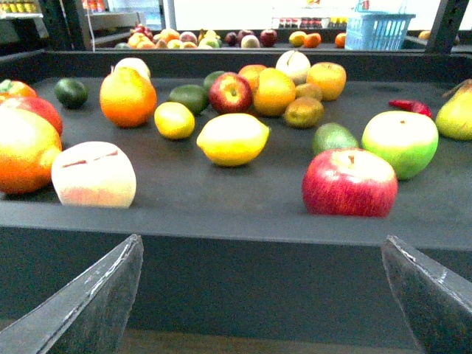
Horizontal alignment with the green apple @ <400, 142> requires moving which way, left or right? That's right.
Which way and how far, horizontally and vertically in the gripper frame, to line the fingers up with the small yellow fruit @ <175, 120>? Move 4.0 inches left and 2.8 inches down.
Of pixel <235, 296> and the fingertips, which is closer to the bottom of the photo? Pixel <235, 296> is nearer the bottom of the photo than the fingertips.
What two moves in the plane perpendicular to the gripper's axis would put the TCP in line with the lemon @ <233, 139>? The gripper should go 0.5 inches left and 2.6 inches down.
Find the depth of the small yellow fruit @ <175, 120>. It's 17.3 inches away.
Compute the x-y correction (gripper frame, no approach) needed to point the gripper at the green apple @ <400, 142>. You'd move 6.8 inches right and 2.2 inches down.
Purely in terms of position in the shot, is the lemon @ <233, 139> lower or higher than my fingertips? In the shot, the lemon @ <233, 139> appears higher than the fingertips.
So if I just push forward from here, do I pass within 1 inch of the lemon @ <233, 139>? Nope
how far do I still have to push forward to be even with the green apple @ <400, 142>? Estimated 8.9 inches.
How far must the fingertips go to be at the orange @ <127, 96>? Looks like 17.7 inches.
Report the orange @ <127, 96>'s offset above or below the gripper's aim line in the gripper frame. Shift 2.0 inches down.
